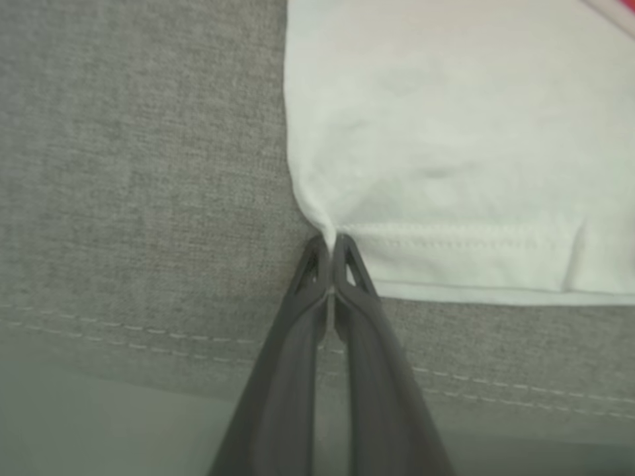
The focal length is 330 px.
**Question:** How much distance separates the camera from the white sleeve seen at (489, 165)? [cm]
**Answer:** 8.9

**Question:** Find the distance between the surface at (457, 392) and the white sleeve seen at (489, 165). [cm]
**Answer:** 6.7

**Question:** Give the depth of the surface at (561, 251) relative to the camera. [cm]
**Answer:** 9.2

